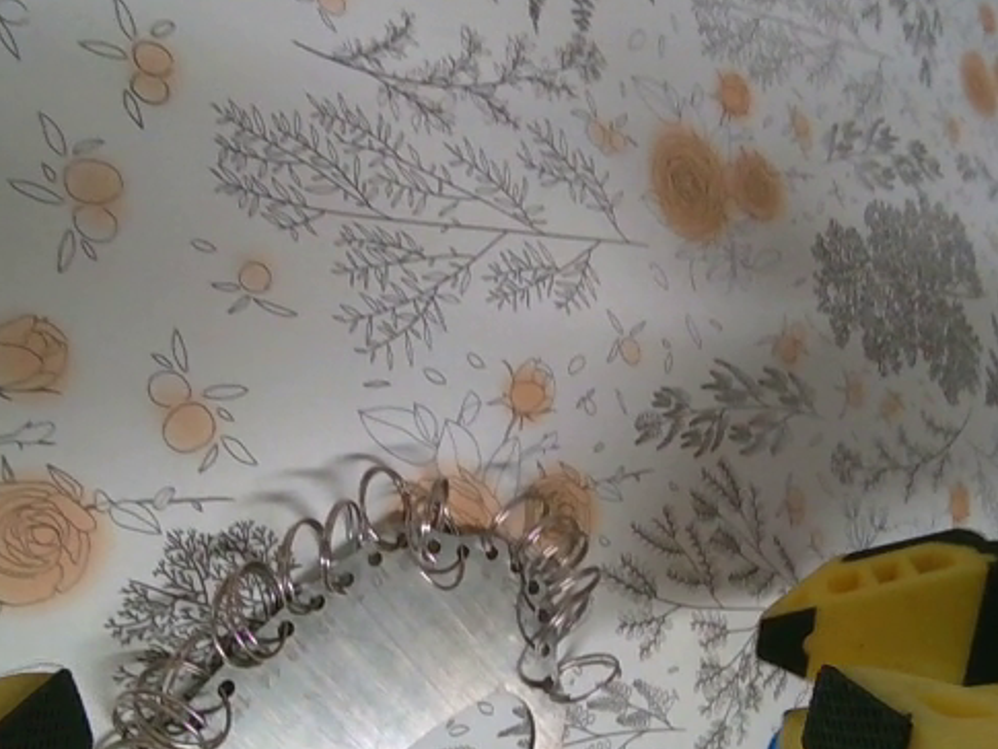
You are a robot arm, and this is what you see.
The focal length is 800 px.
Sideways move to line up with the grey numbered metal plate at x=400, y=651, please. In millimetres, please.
left: 11

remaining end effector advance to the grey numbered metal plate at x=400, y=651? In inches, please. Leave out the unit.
3.7

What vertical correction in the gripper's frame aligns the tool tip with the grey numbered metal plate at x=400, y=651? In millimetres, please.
down: 77

